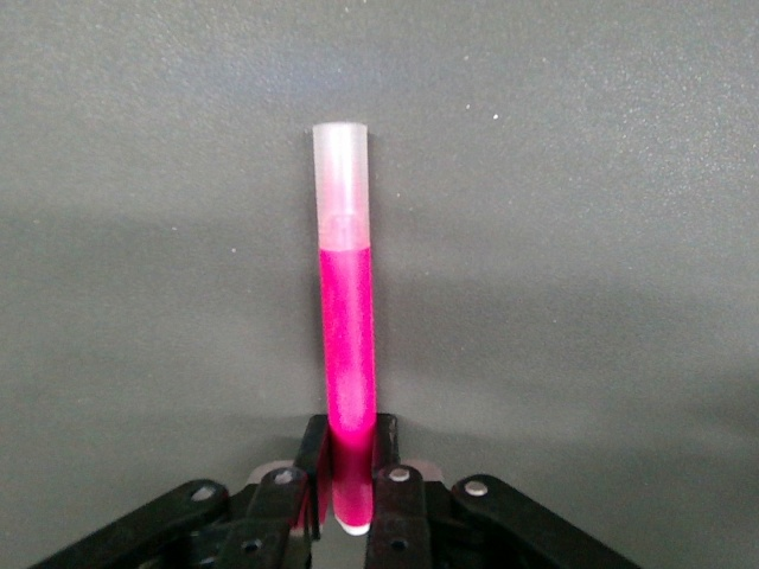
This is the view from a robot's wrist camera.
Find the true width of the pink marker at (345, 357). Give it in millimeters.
About 15 millimeters

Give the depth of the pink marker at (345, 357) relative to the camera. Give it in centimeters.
About 13.4 centimeters

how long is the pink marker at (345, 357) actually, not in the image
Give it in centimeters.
About 12.6 centimeters

